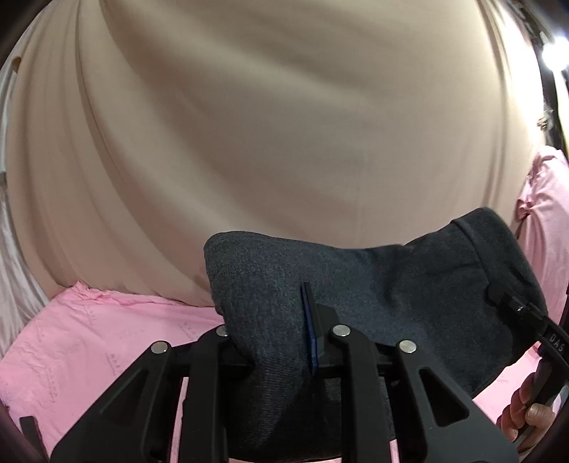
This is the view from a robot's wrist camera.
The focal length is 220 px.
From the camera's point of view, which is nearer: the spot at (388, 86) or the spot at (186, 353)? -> The spot at (186, 353) is nearer.
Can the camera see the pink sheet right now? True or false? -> true
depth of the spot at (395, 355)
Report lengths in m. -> Approximately 0.064m.
